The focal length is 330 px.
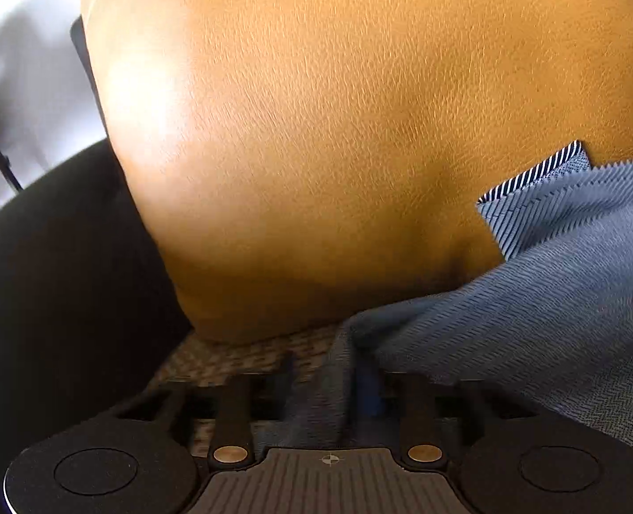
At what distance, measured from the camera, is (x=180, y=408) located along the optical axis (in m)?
0.074

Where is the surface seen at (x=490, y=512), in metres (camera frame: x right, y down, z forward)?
(0.029, 0.042, 0.037)

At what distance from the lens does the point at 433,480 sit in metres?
0.048

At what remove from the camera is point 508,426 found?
5.9 cm

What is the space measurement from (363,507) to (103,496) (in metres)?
0.047

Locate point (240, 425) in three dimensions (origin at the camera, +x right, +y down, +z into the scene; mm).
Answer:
(-18, 39, 68)

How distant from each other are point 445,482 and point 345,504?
1.9 centimetres

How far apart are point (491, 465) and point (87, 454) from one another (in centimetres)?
8.4

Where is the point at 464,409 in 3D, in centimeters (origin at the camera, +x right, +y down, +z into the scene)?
(4.0, 4.0, 7.5)

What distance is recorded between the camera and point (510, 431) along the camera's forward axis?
2.24 inches

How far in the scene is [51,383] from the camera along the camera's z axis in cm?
18.7

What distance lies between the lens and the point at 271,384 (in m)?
0.092

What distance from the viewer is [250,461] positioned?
5.6 cm

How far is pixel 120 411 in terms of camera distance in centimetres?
7.0

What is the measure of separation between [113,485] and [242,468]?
2.7 centimetres

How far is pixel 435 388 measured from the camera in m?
0.084

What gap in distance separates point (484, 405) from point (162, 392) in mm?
90

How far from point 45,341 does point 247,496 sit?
0.868 ft
